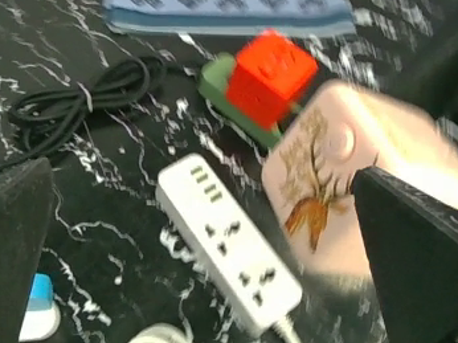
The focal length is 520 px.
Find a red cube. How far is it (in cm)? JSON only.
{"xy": [273, 72], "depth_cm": 47.4}
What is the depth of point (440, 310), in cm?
9.5
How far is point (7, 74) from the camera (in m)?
0.54
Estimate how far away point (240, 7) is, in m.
0.64
